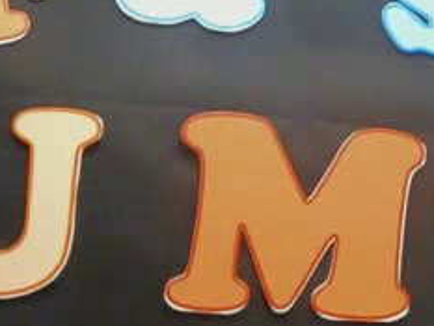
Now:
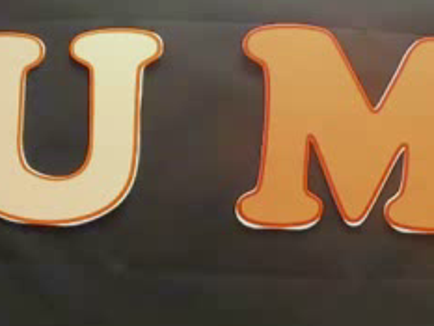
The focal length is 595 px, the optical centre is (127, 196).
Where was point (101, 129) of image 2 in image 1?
[38, 207]
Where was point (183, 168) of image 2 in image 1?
[115, 250]
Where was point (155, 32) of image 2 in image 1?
[96, 114]
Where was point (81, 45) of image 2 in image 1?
[23, 122]
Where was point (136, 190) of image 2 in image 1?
[69, 269]
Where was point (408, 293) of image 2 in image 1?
out of view
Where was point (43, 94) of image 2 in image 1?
out of view
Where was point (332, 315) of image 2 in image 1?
out of view
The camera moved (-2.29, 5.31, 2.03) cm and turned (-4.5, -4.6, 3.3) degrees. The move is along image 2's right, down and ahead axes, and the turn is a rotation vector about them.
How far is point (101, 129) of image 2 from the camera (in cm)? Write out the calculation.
Match in image 1: (38, 207)
Lens distortion: too large to triangulate
Estimated depth ≈ 75.4 cm
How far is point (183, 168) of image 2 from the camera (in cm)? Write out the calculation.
Match in image 1: (115, 250)
Lens distortion: too large to triangulate
Estimated depth ≈ 75.2 cm
